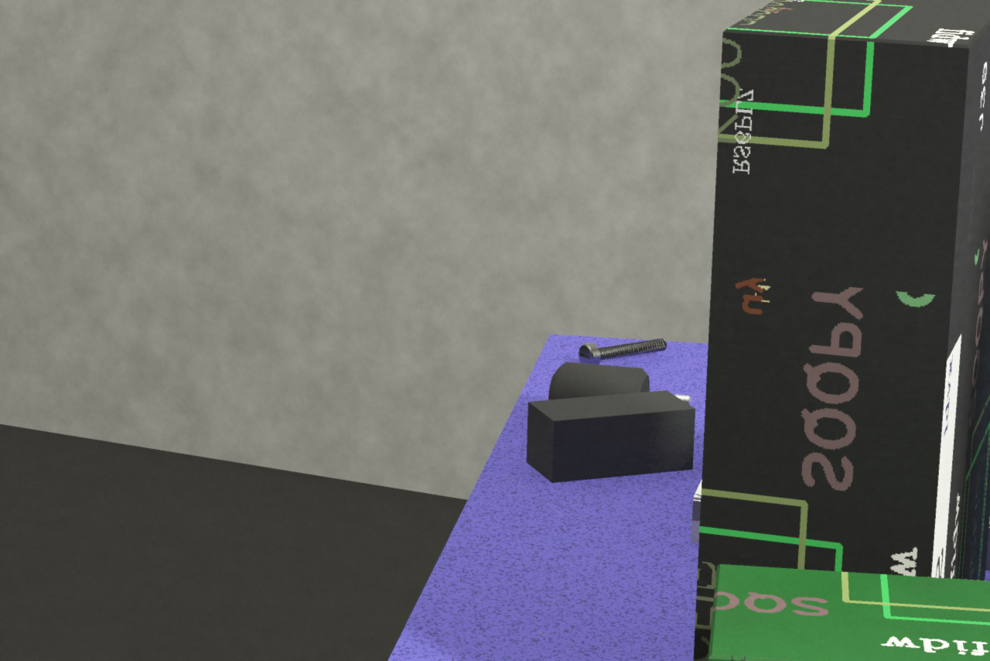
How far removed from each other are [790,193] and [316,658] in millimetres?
2570

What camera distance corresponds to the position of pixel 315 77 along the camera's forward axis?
3.749 metres

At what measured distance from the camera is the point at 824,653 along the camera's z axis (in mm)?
619

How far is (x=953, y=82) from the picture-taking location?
660 millimetres

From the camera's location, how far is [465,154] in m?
3.679

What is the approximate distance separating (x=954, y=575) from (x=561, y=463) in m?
0.264

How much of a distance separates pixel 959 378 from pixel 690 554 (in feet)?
0.736

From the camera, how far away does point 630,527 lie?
0.946m

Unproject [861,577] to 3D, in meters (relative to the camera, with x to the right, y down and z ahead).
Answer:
(0.096, 0.065, 0.671)

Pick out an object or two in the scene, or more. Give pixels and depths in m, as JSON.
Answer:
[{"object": "bolt", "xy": [619, 351], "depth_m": 1.162}]

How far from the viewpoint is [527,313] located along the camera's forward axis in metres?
3.697

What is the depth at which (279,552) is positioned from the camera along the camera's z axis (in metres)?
3.565

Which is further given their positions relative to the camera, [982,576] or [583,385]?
[583,385]

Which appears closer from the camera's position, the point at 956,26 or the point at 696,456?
the point at 956,26

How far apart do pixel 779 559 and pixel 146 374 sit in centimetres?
333.8

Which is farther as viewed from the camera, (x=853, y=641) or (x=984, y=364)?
(x=984, y=364)

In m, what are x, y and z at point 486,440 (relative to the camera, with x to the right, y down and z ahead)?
(-0.012, 0.161, 3.770)

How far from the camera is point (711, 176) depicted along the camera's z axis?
3.537 m
